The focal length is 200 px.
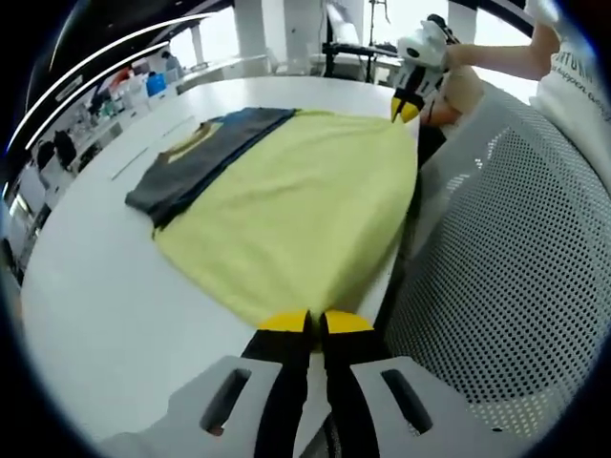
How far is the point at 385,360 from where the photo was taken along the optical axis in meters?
0.060

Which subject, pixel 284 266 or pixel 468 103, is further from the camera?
pixel 468 103

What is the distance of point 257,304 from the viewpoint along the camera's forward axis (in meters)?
0.146

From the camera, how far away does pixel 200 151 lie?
0.288m

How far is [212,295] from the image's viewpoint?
0.502 ft

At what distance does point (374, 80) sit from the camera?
1693 mm

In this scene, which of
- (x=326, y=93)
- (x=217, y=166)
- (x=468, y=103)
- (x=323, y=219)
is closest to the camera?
(x=323, y=219)

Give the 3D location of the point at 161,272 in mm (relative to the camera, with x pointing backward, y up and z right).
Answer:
(-163, -49, -159)

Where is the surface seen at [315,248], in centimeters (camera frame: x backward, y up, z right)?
(-16.6, -1.9, 0.1)

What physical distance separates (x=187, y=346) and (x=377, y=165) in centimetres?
28.7

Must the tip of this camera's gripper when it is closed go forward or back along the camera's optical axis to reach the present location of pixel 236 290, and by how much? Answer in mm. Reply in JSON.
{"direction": "forward", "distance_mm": 28}

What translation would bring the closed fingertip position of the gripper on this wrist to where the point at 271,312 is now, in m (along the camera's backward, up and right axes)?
(-0.015, -0.014, -0.029)

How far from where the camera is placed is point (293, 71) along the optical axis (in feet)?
9.043

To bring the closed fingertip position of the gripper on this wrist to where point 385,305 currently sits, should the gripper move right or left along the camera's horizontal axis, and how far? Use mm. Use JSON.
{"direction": "right", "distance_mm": 63}

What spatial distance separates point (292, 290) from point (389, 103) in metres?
0.492

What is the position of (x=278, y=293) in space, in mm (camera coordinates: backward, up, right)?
(-146, -51, -27)

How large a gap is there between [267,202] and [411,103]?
0.282 m

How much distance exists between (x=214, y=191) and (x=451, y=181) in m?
0.273

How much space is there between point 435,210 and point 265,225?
17.3 centimetres

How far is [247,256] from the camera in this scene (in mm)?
171

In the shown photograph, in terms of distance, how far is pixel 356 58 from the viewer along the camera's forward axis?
160.3cm

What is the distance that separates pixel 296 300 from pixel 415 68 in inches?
15.02

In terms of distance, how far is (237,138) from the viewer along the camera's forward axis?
299mm

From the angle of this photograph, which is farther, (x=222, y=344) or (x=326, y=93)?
(x=326, y=93)

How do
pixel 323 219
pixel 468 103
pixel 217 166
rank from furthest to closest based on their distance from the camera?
pixel 468 103 > pixel 217 166 > pixel 323 219

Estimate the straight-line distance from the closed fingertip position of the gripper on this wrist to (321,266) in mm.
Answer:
35

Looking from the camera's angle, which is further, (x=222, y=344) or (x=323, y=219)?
(x=323, y=219)
